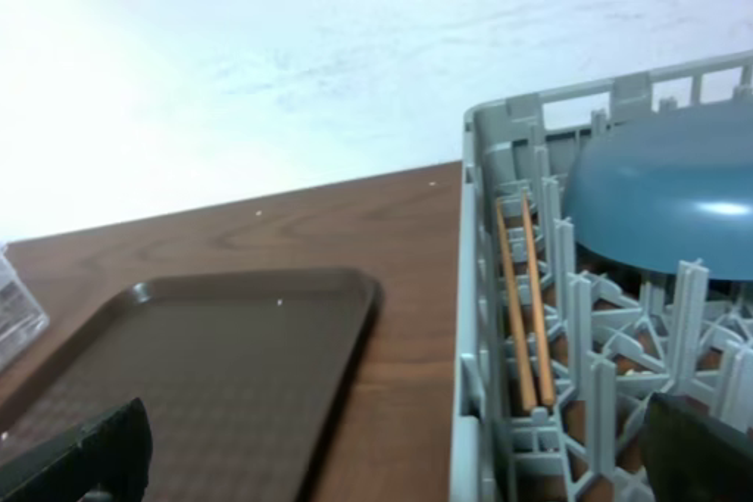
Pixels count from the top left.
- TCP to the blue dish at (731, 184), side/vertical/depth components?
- right: 16.9 cm, then up: 0.7 cm, then forward: 16.6 cm
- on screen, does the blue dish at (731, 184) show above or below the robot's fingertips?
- above
